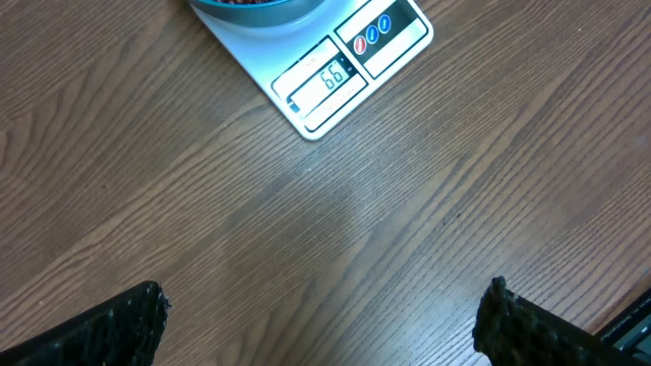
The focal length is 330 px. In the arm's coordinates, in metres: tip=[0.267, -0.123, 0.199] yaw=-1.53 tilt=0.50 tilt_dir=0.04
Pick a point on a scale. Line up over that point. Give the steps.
Scale: at (319, 60)
Spot straight below the gripper: (324, 231)
Error right in the image ~ -0.006 m
Error up in the image ~ 0.149 m
Image right, in the arm's axes = (cos(yaw), sin(yaw)) = (cos(-1.53), sin(-1.53)) = (0.041, -0.999)
Image up, in the arm's axes = (-sin(yaw), cos(yaw)) = (0.999, 0.041)
Move = error right * image right + error up * image up = -0.006 * (0.041, -0.999) + 0.149 * (0.999, 0.041) = (0.149, 0.012) m
New position = tip + move = (0.267, -0.123) + (0.149, 0.012) = (0.416, -0.111) m
Distance to move = sqrt(0.149**2 + 0.012**2) = 0.149 m
Already lined up (within 0.02 m)? 0.149 >= 0.02, so no
